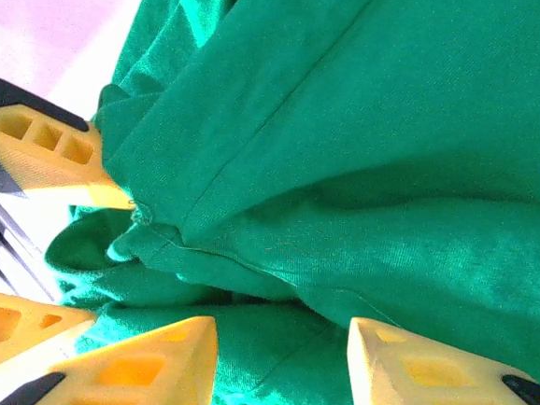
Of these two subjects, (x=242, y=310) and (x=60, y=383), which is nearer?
(x=60, y=383)

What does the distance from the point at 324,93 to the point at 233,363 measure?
0.099 meters

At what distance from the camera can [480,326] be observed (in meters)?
0.118

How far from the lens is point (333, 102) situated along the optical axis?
0.117m

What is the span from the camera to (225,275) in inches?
5.39

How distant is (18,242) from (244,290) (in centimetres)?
27.2

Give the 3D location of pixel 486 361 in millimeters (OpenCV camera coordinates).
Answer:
(41, 30, 68)

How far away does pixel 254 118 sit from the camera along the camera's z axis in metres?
0.120

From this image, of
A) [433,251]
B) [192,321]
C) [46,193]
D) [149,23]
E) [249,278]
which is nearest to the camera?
[192,321]

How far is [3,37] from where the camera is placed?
307 mm

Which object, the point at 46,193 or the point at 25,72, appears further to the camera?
the point at 25,72

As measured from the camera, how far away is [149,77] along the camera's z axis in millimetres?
203

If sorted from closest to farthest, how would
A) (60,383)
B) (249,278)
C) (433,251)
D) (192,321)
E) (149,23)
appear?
1. (60,383)
2. (192,321)
3. (433,251)
4. (249,278)
5. (149,23)

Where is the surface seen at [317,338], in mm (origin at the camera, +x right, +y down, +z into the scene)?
(18, 52, 139)

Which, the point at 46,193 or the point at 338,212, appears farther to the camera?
the point at 46,193

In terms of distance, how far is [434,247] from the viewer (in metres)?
0.115

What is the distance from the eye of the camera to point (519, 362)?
0.115 m

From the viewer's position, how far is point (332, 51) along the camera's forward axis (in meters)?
0.117

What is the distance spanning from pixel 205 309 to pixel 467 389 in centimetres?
10.8

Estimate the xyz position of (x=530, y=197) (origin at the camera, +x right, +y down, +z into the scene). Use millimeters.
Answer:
(90, -2, 124)

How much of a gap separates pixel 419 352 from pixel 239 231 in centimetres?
7.3

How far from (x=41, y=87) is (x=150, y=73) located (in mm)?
140

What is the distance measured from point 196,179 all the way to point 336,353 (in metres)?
0.081
